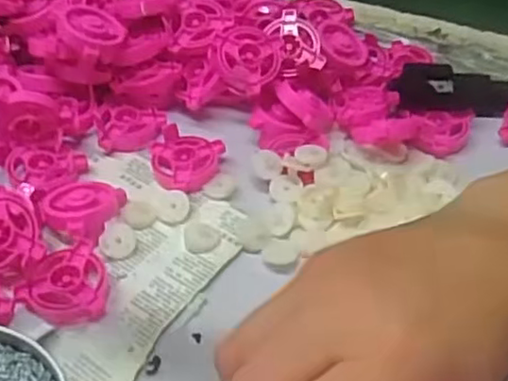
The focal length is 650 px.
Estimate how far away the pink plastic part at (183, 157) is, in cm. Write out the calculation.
Edge pixels: (150, 148), (218, 172)
Actual size ≈ 5.3 cm
Apparent size = √((218 - 150)² + (172 - 148)²) = 72 px
Distance = focal length × actual size / apparent size = 650 × 5.3 / 72 = 47.8 cm
